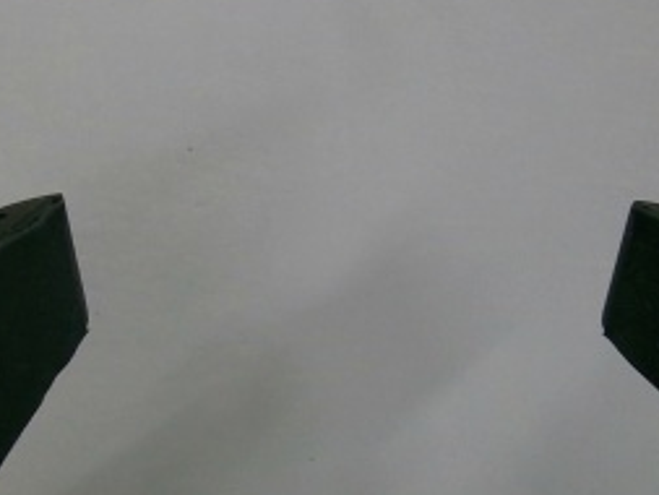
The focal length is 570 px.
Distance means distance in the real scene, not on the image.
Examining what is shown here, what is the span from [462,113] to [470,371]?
0.096 meters

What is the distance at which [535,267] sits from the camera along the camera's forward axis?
180 mm

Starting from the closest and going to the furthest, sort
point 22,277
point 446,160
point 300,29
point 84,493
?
1. point 22,277
2. point 84,493
3. point 446,160
4. point 300,29

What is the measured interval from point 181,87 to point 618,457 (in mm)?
178

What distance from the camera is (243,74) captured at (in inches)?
7.98

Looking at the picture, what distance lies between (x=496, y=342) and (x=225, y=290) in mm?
80

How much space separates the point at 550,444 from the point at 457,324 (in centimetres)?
4.1

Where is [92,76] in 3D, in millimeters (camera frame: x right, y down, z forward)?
(-81, -58, 193)

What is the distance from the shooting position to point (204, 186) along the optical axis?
0.585ft

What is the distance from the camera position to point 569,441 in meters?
0.154

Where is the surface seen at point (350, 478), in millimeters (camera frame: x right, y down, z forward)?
(5, 59, 141)

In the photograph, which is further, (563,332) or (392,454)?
(563,332)

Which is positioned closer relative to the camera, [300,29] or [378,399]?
[378,399]

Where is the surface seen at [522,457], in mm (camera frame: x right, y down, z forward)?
(52, 56, 151)

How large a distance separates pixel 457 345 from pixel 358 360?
3.0 centimetres

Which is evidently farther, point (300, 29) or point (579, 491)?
point (300, 29)

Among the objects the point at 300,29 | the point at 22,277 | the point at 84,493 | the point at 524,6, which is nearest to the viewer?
the point at 22,277

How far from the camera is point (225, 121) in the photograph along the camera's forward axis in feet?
0.629

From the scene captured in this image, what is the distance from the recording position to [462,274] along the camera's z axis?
0.175 m

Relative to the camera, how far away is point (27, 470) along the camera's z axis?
0.132 meters

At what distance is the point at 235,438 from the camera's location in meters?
0.142

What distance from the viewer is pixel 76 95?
0.619 ft

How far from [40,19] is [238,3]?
0.072 m
